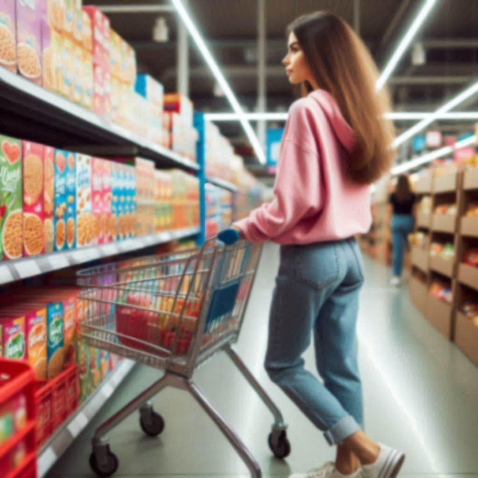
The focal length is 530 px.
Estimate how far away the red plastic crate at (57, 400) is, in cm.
198.3
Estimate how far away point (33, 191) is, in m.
1.813
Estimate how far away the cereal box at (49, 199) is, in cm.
193.8
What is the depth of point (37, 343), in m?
1.960
